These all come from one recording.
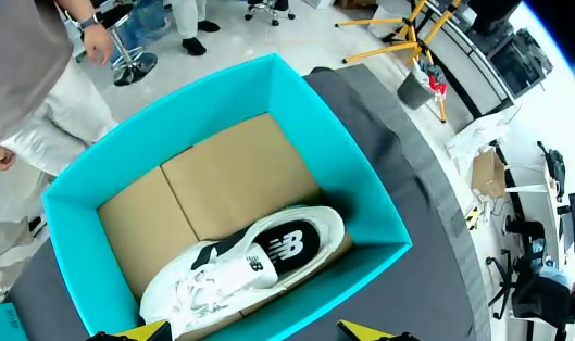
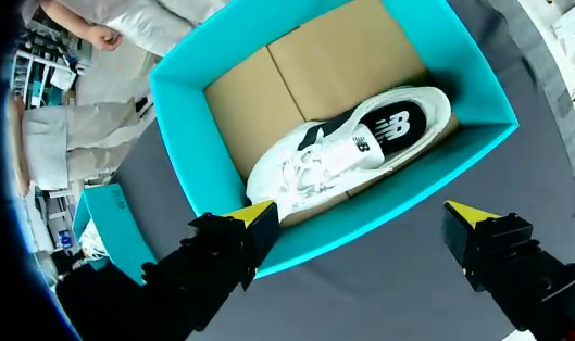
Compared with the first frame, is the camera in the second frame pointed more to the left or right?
left
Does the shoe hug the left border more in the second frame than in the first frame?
no
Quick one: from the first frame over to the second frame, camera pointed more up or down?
down
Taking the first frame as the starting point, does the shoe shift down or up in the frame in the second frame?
up
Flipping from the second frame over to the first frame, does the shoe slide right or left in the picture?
left
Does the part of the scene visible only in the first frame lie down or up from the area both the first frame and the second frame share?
up
